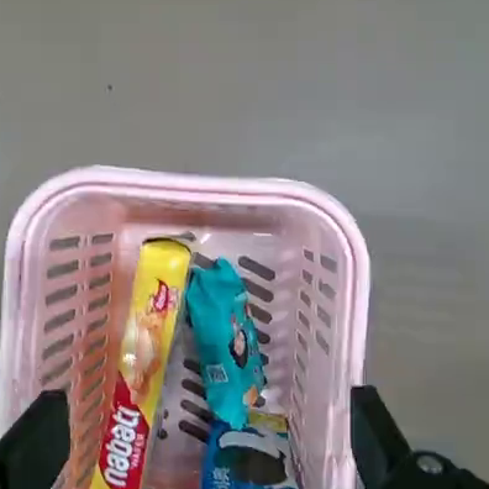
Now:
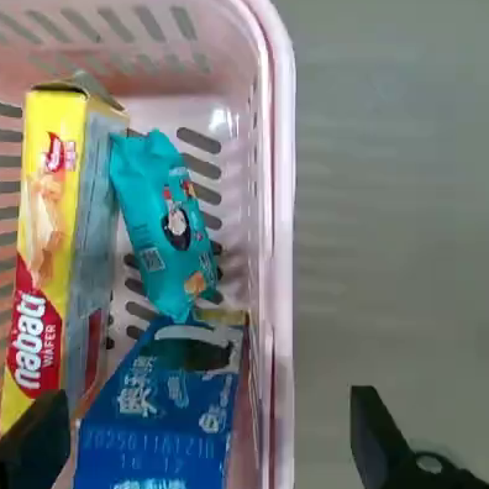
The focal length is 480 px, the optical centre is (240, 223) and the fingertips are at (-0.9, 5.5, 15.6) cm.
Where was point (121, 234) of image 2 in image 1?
[185, 342]
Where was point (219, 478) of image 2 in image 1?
out of view
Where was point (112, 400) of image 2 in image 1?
out of view
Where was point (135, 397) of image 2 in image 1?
out of view
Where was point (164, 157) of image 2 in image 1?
[231, 285]
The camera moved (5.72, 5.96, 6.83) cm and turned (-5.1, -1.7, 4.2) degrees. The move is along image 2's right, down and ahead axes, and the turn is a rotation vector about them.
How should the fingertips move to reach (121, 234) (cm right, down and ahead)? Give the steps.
Same point in image 1: (185, 342)
Lens distortion: small
Corrected for the turn = (185, 342) rotated by (5.1, 1.7, -4.2) degrees = (207, 300)
Parallax in x = 207 - 121 = 86 px
Pixels from centre = 207 - 240 = -33 px
Depth = (focal length * move right - pixels from centre * move ahead) / parallax = (480 * 5.72 - (-33) * 6.83) / 86 = (2745.6 - (-225.39)) / 86 = 2970.99 / 86 = 34.5 cm
Right of the camera = (x - centre x) * depth / focal length = (121 - 240) * 34.5 / 480 = -8.6 cm
Down from the camera = (y - centre y) * depth / focal length = (234 - 223) * 34.5 / 480 = 0.8 cm
Offset = (right, down, depth) - fingertips = (-8.6, 0.8, 34.5) - (-0.9, 5.5, 15.6) = (-7.7, -4.7, 18.9) cm
If I closed now, would that point be between the fingertips? no
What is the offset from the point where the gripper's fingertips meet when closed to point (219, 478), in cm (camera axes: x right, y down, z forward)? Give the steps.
Same point in image 1: out of view, so can't triangulate
Estimated depth ~ 17.7 cm
Right of the camera = (x - centre x) * depth / focal length = (219 - 240) * 17.7 / 480 = -0.8 cm
Down from the camera = (y - centre y) * depth / focal length = (478 - 223) * 17.7 / 480 = 9.4 cm
Offset = (right, down, depth) - fingertips = (-0.8, 9.4, 17.7) - (-0.9, 5.5, 15.6) = (0.1, 3.9, 2.1) cm
If I closed now, would that point be between the fingertips? no
